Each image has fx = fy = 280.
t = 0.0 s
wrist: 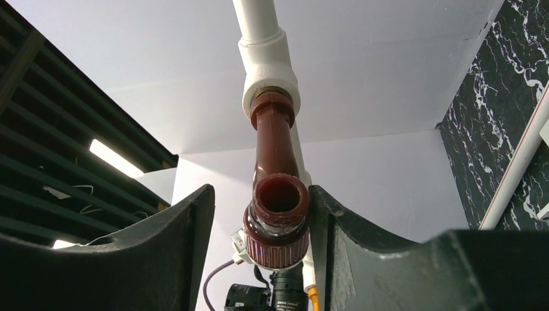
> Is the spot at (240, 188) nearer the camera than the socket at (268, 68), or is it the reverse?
the socket at (268, 68)
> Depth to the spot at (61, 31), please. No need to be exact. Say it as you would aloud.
sixty-one centimetres
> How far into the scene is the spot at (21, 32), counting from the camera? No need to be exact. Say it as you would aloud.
one hundred seventy-seven centimetres
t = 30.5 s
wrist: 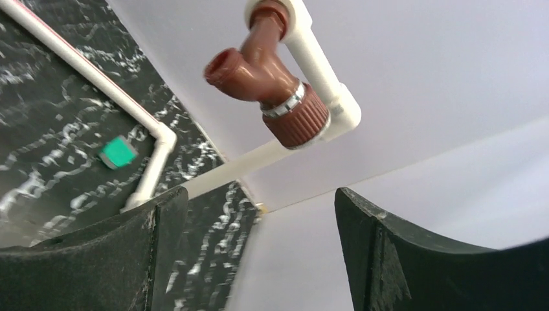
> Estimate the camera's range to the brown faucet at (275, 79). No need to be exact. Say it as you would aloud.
fifteen centimetres
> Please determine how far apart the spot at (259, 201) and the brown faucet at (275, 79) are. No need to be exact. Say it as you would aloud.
seventy-three centimetres
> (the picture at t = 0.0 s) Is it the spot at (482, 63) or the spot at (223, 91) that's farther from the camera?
the spot at (223, 91)
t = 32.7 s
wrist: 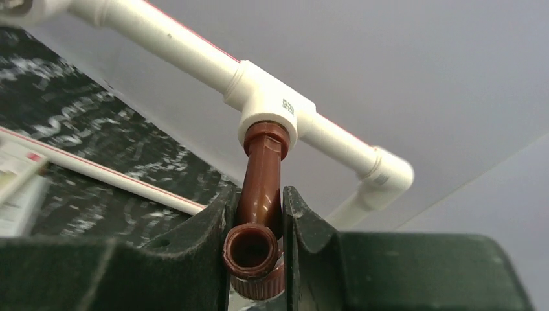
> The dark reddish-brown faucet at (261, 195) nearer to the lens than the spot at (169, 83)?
yep
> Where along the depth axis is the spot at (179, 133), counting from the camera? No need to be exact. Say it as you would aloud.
sixty-nine centimetres
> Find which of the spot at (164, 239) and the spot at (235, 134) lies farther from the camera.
the spot at (235, 134)
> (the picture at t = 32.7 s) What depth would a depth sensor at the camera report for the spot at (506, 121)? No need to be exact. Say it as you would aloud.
fifty-four centimetres
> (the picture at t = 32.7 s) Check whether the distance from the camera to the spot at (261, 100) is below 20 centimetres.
yep
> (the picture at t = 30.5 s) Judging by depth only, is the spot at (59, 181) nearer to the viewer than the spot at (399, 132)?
yep
